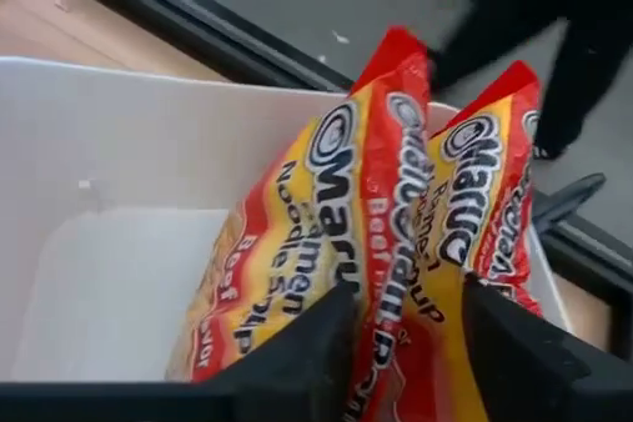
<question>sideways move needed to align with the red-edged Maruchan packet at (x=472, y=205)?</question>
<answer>Right by 16 mm</answer>
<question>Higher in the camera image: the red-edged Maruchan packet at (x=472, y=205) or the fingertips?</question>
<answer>The red-edged Maruchan packet at (x=472, y=205)</answer>
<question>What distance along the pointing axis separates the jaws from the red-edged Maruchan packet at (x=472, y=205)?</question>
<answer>6 mm</answer>
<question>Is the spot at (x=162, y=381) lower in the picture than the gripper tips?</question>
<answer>Yes</answer>
